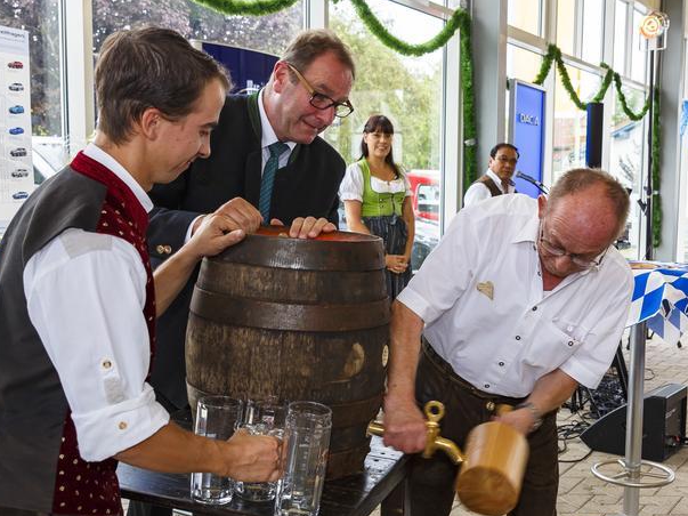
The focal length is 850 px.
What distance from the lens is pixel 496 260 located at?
212 centimetres

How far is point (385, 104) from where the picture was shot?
6.61 metres

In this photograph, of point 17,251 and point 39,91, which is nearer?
point 17,251

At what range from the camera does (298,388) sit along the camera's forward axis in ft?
4.89

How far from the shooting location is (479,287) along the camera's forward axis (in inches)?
83.9

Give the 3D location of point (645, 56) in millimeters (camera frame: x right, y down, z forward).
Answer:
(4115, -2756, 11385)

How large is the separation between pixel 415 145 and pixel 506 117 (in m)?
0.98

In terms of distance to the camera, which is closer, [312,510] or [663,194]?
[312,510]

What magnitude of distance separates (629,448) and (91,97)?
2865 mm

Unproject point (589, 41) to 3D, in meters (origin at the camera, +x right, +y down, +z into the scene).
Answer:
(2.95, -2.60, 10.09)

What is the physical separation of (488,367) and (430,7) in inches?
211

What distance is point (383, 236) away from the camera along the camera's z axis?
5161 millimetres

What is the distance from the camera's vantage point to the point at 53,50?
401cm

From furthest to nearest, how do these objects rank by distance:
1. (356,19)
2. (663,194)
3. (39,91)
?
(663,194) → (356,19) → (39,91)

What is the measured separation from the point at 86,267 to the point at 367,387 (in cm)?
59

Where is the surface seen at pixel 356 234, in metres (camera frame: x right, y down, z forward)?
(0.03, -0.05, 1.71)

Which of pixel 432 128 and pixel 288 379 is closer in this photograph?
pixel 288 379

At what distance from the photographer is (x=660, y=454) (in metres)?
4.25

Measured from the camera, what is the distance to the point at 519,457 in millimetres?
1496

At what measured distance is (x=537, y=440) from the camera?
7.12 feet

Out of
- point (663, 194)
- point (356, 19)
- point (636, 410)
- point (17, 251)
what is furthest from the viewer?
point (663, 194)

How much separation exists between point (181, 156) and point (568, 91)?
8319 millimetres

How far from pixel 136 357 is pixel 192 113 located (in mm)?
388
